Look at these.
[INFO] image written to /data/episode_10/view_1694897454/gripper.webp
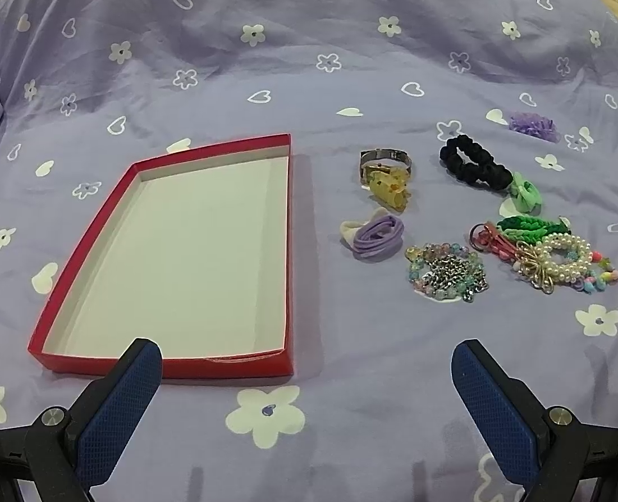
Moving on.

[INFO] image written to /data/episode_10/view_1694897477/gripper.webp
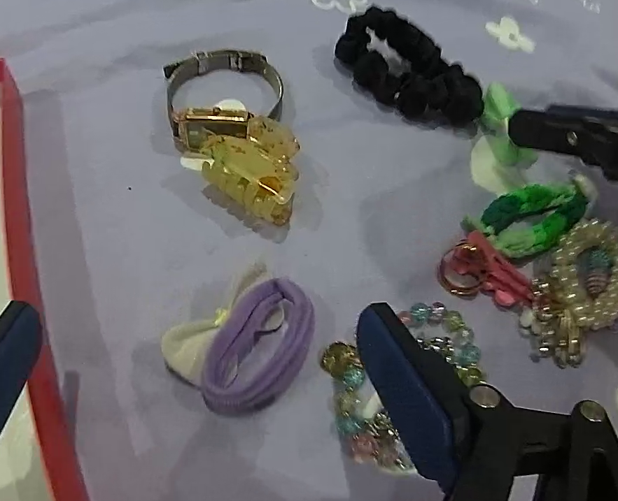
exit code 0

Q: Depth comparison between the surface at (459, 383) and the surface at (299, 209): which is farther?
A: the surface at (299, 209)
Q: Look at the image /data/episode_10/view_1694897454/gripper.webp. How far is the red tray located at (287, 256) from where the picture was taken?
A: 24.6 cm
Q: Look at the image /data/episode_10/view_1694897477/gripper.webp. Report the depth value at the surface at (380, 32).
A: 20.5 cm
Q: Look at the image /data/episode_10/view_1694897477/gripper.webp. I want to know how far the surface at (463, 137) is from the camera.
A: 22.1 cm
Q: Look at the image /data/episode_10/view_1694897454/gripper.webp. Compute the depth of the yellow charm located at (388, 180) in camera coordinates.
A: 31.9 cm
